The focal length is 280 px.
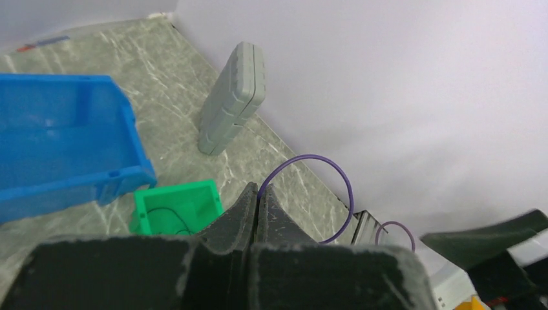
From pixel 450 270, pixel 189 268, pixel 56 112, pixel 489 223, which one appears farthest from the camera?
pixel 489 223

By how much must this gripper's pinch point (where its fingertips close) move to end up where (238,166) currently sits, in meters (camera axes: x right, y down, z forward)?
(-0.067, 0.003, 0.436)

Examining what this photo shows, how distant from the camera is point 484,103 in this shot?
485 millimetres

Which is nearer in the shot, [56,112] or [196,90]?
[56,112]

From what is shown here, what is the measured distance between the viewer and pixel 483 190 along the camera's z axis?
1.879ft

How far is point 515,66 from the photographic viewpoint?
0.438 m

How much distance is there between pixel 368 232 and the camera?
0.724 metres

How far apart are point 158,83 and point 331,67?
0.357 meters

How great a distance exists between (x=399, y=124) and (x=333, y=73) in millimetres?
172

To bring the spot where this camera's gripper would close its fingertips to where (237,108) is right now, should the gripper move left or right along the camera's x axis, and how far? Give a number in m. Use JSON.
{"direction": "left", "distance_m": 0.049}

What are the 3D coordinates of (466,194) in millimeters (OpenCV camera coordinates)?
(416, 82, 594)

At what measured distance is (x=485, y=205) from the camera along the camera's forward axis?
588mm

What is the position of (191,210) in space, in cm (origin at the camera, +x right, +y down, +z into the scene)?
(-14.0, 9.3, 47.7)

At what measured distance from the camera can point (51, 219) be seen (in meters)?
0.370

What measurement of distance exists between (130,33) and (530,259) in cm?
73.9

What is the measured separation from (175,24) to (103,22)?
179 mm

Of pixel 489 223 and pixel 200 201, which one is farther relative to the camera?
pixel 489 223

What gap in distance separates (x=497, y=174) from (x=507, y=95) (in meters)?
0.165

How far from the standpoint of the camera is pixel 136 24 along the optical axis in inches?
23.62

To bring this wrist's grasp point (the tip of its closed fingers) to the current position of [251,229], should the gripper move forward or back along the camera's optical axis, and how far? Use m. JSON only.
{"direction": "back", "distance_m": 0.062}

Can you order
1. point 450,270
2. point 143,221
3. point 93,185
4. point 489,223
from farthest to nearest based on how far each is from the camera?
point 489,223, point 450,270, point 143,221, point 93,185

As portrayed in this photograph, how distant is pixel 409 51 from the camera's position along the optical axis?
49.4 cm

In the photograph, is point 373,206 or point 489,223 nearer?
point 489,223

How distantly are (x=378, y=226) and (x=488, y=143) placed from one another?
344 mm

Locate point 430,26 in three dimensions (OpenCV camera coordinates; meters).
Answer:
(0.261, -0.217, 0.458)

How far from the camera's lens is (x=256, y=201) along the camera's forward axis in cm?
11.5

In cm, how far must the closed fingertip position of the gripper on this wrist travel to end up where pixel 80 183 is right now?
26.3
